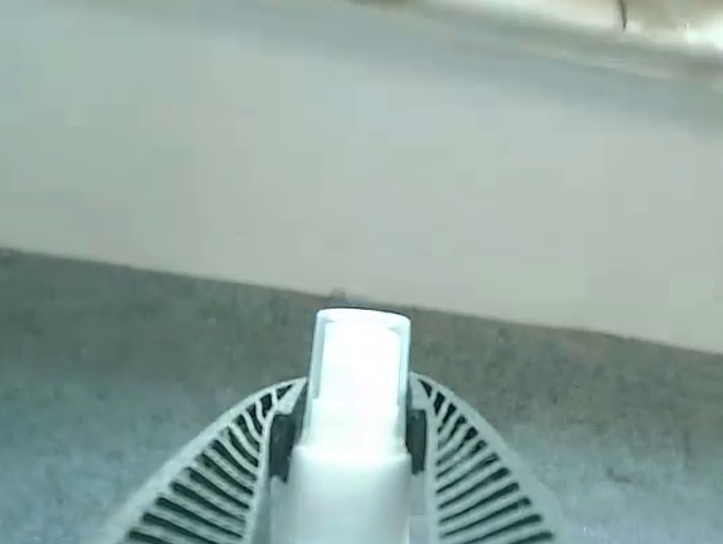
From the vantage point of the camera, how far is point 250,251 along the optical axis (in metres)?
0.462

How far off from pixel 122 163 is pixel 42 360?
16.0cm

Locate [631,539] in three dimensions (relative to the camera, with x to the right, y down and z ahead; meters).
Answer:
(0.185, 0.183, 0.411)

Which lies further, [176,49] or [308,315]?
[308,315]

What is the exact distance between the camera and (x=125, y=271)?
513 mm

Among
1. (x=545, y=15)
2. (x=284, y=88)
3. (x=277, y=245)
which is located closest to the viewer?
(x=545, y=15)

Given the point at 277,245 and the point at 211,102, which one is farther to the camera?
the point at 277,245

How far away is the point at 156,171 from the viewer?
410 mm

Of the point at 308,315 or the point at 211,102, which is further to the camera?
the point at 308,315

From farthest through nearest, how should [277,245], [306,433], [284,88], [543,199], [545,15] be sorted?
[277,245] → [543,199] → [284,88] → [545,15] → [306,433]

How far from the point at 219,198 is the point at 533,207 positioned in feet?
0.704

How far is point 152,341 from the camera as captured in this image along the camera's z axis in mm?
472

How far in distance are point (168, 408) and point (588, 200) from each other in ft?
1.062

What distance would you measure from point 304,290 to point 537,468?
22.2 centimetres

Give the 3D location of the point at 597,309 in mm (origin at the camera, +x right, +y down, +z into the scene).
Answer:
(188, 30, 480)

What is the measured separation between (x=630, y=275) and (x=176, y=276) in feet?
1.184

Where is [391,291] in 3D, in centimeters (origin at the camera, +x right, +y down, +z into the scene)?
(2.4, 1.6, 48.5)

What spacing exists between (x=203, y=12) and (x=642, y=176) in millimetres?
282

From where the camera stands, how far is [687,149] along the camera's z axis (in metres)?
0.373

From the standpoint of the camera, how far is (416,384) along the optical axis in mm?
126

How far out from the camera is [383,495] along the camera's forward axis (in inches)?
4.19

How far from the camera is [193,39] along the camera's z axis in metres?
0.343

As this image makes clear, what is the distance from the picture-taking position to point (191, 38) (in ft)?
1.124
